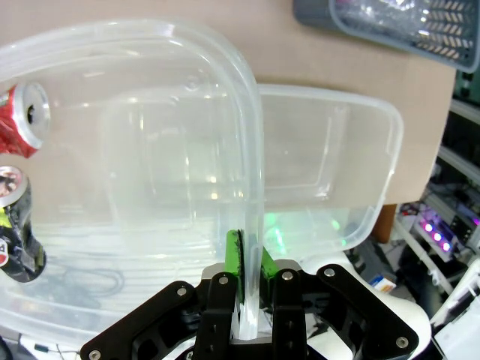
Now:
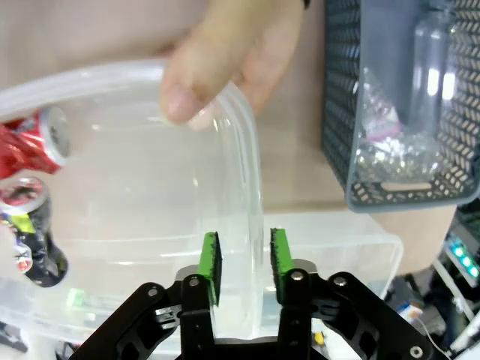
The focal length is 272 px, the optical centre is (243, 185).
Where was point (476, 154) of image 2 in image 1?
[464, 29]
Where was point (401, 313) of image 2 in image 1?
[377, 287]
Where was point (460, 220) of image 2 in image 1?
[433, 190]
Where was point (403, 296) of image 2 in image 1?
[375, 269]
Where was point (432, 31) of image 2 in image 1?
out of view
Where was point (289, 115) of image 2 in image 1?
out of view
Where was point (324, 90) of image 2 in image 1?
out of view
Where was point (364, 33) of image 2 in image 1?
out of view
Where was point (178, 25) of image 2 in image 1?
out of view
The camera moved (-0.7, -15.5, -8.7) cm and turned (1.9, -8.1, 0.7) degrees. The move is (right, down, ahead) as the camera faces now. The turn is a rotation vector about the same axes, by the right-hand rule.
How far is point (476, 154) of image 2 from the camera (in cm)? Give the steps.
Match in image 1: (464, 29)
Lens distortion: too large to triangulate
Depth by eye ≈ 27.0 cm
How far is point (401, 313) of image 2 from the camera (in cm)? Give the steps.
Match in image 1: (377, 287)
Lens distortion: too large to triangulate
Depth by eye ≈ 132.7 cm
